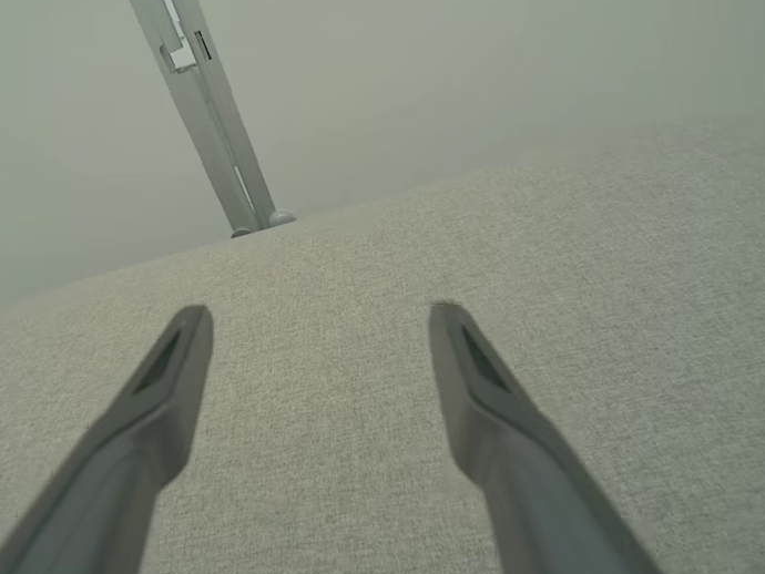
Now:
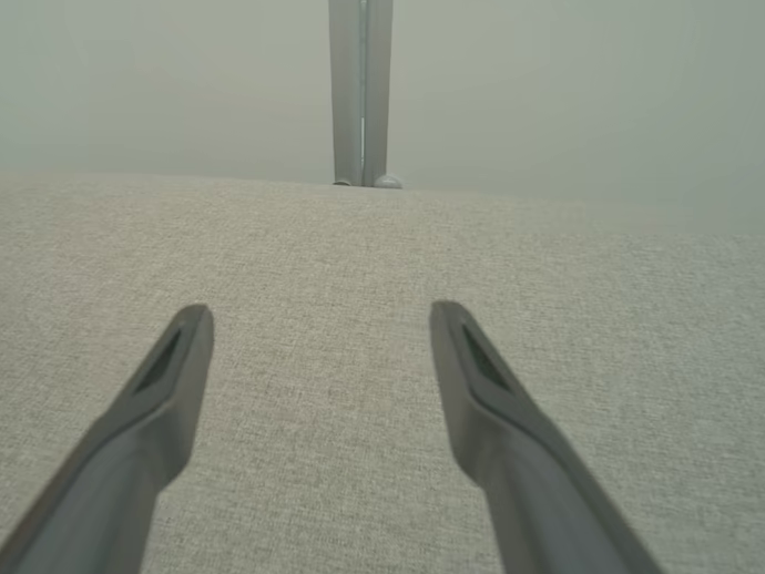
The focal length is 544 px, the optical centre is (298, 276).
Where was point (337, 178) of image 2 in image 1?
[235, 229]
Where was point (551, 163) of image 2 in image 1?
[409, 151]
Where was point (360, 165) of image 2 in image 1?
[251, 210]
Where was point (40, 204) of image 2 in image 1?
out of view
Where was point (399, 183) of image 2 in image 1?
[292, 215]
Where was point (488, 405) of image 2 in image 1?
on the gripper
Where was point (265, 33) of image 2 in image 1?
[122, 125]
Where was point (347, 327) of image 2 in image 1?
[217, 370]
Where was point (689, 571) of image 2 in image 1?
hidden
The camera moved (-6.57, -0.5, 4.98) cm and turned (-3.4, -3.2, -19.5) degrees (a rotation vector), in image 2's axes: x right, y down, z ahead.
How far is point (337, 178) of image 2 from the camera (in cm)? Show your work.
Same point in image 1: (235, 229)
Lens distortion: small
With the camera's turn undone = (235, 229) rotated by (3.4, 3.2, 19.5) degrees = (289, 184)
Parallax in x = 289 - 337 = -48 px
Pixels from centre = 289 - 298 = -9 px
Depth = (focal length · move right - pixels from centre · move ahead) / parallax = (544 · (-6.57) - (-9) · 4.98) / (-48) = (-3574.08 - (-44.82)) / (-48) = -3529.26 / (-48) = 73.5 cm
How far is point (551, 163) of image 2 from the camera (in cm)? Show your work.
Same point in image 1: (409, 151)
Lens distortion: small
With the camera's turn undone = (409, 151) rotated by (3.4, 3.2, 19.5) degrees = (484, 166)
Parallax in x = 484 - 551 = -67 px
Pixels from centre = 484 - 298 = 186 px
Depth = (focal length · move right - pixels from centre · move ahead) / parallax = (544 · (-6.57) - 186 · 4.98) / (-67) = (-3574.08 - 926.28) / (-67) = -4500.36 / (-67) = 67.2 cm
